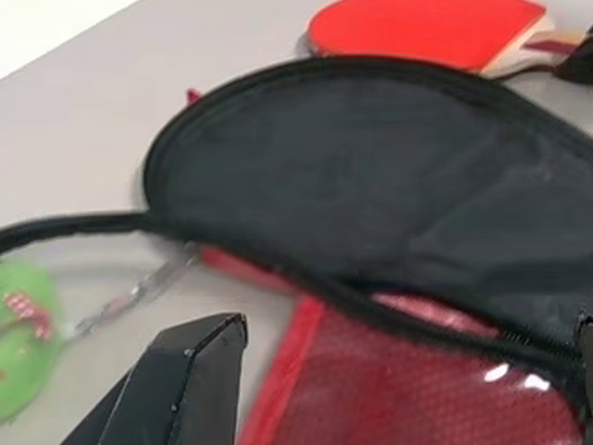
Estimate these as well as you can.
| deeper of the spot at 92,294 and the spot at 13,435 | spot at 92,294 |
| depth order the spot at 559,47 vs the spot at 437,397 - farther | spot at 559,47 |
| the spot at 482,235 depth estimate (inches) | 11.5 |
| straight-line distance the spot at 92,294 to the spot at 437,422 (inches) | 6.1 |
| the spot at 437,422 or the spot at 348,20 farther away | spot at 348,20 |
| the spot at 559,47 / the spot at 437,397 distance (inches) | 11.4 |
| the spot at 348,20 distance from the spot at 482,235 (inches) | 10.3 |
